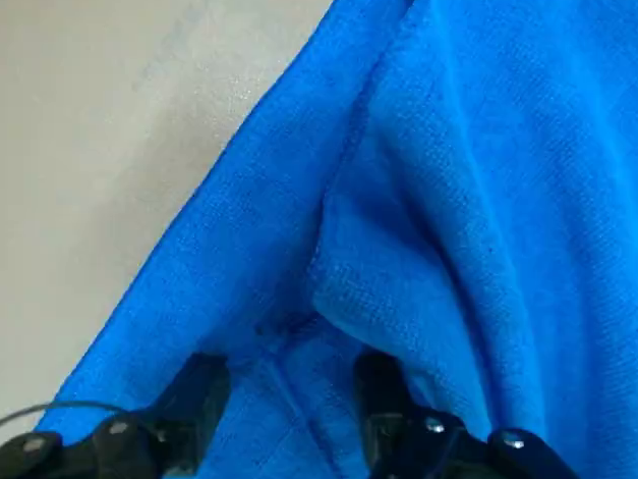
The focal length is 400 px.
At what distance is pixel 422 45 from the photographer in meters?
0.128

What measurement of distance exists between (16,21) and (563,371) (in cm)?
25.8

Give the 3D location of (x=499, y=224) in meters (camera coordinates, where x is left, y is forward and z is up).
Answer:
(-0.074, 0.161, 0.006)

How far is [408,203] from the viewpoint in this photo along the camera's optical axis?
0.481 feet

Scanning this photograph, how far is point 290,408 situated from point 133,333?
0.236 feet

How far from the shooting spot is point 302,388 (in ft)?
0.549

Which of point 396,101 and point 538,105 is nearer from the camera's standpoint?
point 396,101

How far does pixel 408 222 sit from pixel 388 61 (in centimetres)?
5.8

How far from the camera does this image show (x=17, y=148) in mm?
143

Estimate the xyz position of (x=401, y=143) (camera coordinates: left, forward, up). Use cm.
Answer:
(-2.8, 13.6, 3.3)

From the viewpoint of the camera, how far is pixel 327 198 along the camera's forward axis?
151 millimetres

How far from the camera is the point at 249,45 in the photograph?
0.473 ft

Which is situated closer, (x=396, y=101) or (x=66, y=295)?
(x=396, y=101)

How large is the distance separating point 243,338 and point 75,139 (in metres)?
0.099

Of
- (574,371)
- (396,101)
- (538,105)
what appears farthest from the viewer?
(574,371)

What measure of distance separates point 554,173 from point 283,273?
11.6cm

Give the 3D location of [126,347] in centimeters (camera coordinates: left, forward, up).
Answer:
(7.7, 15.7, -4.3)

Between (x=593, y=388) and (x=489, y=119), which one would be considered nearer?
(x=489, y=119)

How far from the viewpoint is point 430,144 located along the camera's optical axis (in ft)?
0.440

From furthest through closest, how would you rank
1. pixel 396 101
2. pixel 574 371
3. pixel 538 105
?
pixel 574 371, pixel 538 105, pixel 396 101

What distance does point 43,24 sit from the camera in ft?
0.448

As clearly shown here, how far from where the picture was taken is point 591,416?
18.1cm

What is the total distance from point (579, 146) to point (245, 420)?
17.9cm
